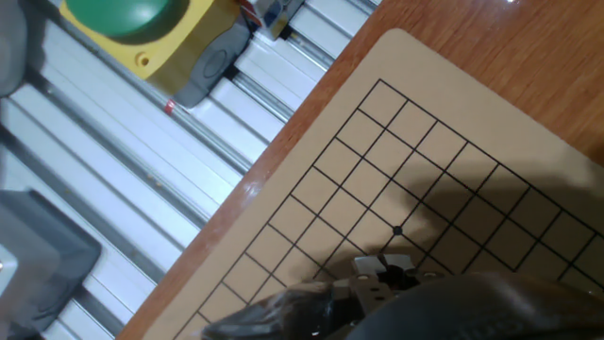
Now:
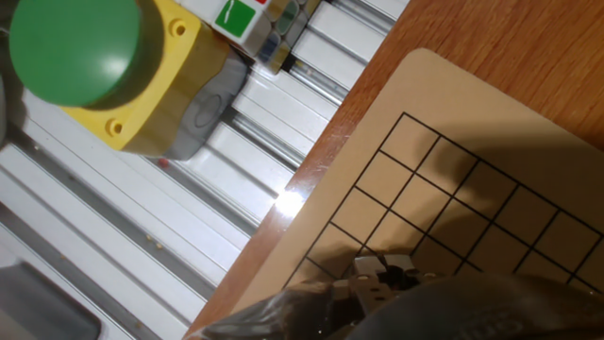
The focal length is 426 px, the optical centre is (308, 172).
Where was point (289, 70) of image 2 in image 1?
[285, 39]
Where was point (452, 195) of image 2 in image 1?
[414, 148]
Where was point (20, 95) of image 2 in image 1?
[40, 42]
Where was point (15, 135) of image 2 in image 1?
[32, 77]
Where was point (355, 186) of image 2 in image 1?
[336, 137]
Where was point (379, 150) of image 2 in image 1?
[358, 109]
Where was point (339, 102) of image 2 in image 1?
[325, 69]
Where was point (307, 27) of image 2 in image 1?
[303, 4]
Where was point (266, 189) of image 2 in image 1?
[259, 137]
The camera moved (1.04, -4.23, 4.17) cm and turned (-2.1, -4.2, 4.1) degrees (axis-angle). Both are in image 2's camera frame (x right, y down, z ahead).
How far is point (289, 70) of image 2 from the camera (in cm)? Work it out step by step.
Match in image 1: (285, 39)
Lens distortion: small
Without the rotation = (285, 39) rotated by (2.1, 4.2, -4.1) degrees = (306, 23)
Parallax in y = 23 - 70 = -47 px
Pixels from centre = 23 - 172 = -149 px
Depth = (focal length * move down - pixels from centre * move ahead) / parallax = (426 * (-4.23) - (-149) * 4.17) / (-47) = (-1801.98 - (-621.33)) / (-47) = -1180.65 / (-47) = 25.1 cm
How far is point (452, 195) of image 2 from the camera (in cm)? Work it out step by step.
Match in image 1: (414, 148)
Lens distortion: small
Without the rotation = (414, 148) rotated by (2.1, 4.2, -4.1) degrees = (446, 123)
Parallax in y = 123 - 195 = -72 px
Pixels from centre = 123 - 172 = -49 px
Depth = (focal length * move down - pixels from centre * move ahead) / parallax = (426 * (-4.23) - (-49) * 4.17) / (-72) = (-1801.98 - (-204.33)) / (-72) = -1597.65 / (-72) = 22.2 cm
